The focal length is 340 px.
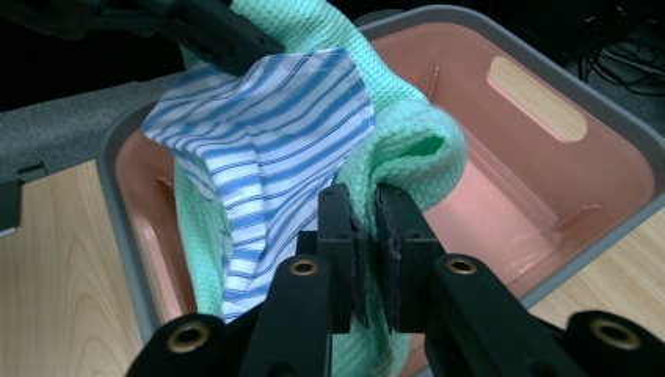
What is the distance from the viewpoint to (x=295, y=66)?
0.391 ft

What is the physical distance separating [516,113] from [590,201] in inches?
3.06

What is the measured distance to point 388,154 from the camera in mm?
103

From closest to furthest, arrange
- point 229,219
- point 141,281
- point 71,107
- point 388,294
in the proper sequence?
point 388,294 → point 229,219 → point 141,281 → point 71,107

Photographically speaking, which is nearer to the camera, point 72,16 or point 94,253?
point 72,16

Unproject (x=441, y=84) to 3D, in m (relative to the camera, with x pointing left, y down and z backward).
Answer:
(-0.096, -0.091, -0.298)

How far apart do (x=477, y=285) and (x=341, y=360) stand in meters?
0.043

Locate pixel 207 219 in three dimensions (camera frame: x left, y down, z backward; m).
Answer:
(0.054, 0.013, -0.148)

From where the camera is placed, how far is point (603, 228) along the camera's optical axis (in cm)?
18.8

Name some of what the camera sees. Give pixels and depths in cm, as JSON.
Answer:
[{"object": "mint green waffle cloth", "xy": [408, 134], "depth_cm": 10.0}, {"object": "blue-and-white striped cloth", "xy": [267, 142], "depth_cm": 14.1}]

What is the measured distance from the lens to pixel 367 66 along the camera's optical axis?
14.2 centimetres

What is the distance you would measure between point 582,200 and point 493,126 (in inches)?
3.28

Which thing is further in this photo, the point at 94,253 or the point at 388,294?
the point at 94,253

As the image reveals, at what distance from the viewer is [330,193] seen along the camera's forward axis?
9.9 centimetres

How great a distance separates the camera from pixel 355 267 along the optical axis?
8.1 cm

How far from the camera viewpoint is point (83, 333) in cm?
21.2

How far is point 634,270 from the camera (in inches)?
9.34

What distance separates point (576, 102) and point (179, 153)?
232mm
